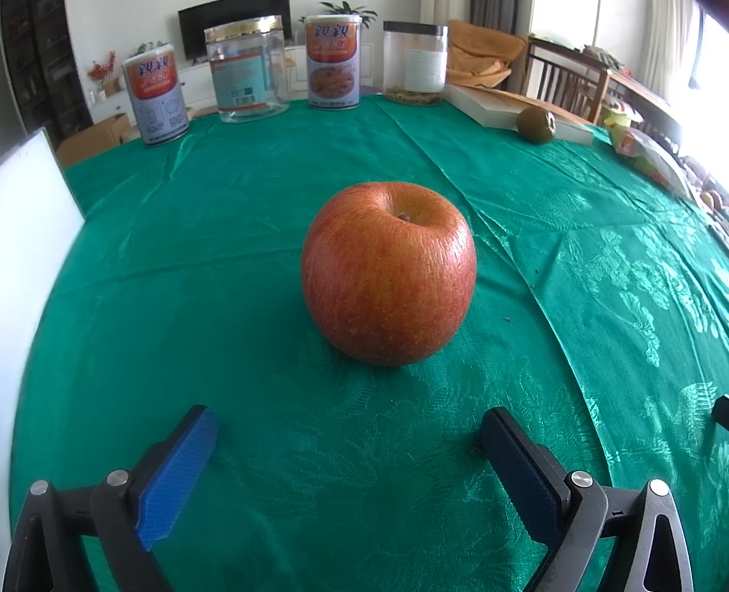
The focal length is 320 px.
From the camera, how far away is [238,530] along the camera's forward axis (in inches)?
3.19

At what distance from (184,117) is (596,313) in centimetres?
44.2

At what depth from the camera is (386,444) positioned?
106mm

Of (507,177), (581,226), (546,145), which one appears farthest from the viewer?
(546,145)

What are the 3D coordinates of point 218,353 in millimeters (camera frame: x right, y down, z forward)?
(-63, 24, 126)

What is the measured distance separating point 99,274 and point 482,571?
9.97 inches

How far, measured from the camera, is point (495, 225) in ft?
0.630

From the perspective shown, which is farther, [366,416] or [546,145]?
[546,145]

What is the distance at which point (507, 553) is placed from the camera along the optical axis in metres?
0.077

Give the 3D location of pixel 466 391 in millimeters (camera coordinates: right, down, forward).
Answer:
(41, 37, 120)

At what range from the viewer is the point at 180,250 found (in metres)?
0.169

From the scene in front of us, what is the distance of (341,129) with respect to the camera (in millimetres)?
289

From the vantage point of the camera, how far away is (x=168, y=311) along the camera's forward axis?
14.0 centimetres

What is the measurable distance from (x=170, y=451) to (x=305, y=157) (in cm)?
23.4

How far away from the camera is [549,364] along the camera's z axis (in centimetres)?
12.8

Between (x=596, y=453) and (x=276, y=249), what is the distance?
18.8cm

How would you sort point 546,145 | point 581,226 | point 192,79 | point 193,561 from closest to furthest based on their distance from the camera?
point 193,561
point 581,226
point 546,145
point 192,79

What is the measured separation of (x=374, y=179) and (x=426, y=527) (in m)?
0.211

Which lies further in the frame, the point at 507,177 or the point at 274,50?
the point at 274,50

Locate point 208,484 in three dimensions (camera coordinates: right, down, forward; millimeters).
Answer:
(-55, 67, 91)

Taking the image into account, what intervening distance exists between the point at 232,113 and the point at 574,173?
1.267ft

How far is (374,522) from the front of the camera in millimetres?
87
